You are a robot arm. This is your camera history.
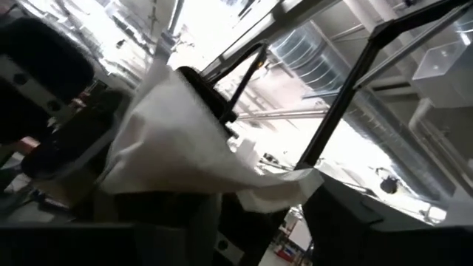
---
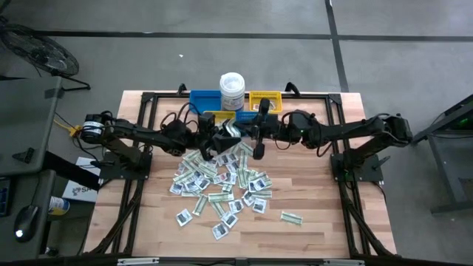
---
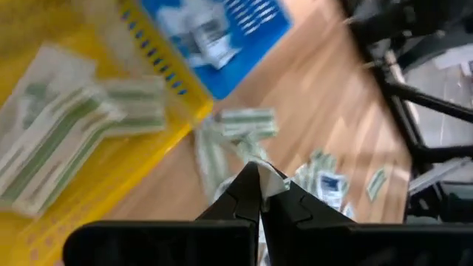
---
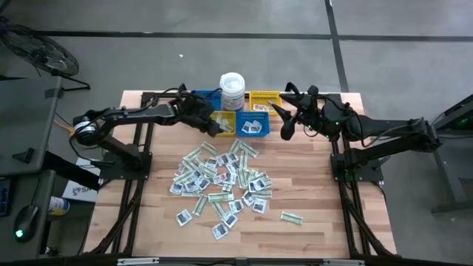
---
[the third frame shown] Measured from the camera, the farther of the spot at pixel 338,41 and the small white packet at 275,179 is the spot at pixel 338,41.
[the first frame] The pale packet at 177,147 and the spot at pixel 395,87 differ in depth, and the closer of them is the pale packet at 177,147.
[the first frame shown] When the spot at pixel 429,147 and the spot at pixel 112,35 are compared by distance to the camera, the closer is the spot at pixel 429,147.
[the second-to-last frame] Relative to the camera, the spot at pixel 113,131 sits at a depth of 0.17 m.
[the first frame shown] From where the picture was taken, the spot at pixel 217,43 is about 3.27 m away.
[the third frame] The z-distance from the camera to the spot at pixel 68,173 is 0.15 m.
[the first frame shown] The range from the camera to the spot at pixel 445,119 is 2.21 m.
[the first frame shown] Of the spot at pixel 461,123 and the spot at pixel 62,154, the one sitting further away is the spot at pixel 461,123.
